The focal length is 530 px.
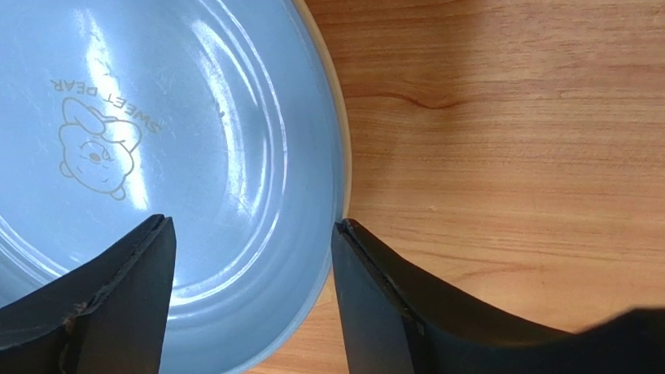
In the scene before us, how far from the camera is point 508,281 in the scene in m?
0.20

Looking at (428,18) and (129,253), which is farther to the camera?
(428,18)

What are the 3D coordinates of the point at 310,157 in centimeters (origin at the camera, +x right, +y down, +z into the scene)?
(-0.8, -0.9, 16.8)

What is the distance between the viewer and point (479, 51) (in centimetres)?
16.6

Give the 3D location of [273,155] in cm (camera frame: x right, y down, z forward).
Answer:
(-2.0, -1.1, 17.6)

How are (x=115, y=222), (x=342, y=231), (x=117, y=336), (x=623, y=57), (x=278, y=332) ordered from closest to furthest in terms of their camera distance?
(x=117, y=336) < (x=342, y=231) < (x=623, y=57) < (x=278, y=332) < (x=115, y=222)

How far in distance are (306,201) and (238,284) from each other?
0.05 metres

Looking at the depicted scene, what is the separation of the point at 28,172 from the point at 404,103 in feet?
0.50

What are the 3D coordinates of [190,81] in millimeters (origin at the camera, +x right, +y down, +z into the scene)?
(-49, -36, 174)

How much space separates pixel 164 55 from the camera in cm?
17.2

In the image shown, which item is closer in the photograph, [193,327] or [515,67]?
[515,67]

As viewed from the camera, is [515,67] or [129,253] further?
[515,67]

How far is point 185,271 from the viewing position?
0.21 meters

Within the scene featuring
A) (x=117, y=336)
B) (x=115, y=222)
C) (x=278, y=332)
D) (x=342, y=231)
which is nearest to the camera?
(x=117, y=336)

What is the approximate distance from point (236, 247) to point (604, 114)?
0.13 m

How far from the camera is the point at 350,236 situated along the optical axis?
126 mm

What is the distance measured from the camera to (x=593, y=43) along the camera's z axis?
161 millimetres

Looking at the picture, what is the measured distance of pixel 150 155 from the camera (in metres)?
0.19

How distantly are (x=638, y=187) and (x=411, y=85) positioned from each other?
0.08m

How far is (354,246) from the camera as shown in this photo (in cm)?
11.9

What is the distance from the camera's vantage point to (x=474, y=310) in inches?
3.36

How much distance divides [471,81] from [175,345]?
15.2cm
